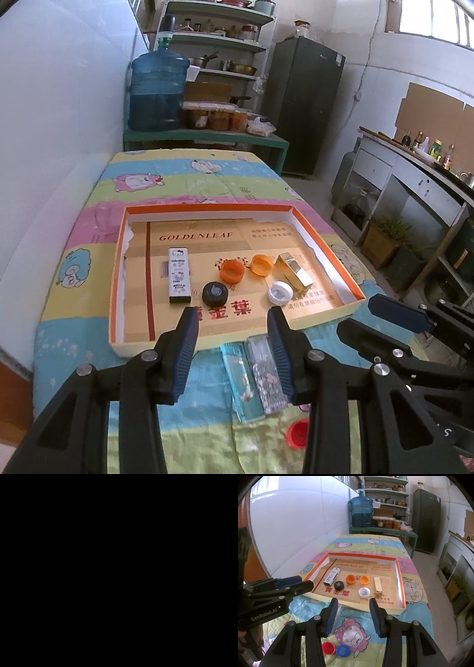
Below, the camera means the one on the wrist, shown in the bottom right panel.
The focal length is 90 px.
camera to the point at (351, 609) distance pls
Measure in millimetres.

217 millimetres.

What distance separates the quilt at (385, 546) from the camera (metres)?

0.505 metres.

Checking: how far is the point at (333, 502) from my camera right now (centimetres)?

51.5 centimetres.

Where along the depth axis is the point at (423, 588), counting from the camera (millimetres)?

251 millimetres.

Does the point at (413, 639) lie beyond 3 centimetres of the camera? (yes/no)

Yes.

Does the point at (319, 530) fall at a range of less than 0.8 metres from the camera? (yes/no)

Yes.

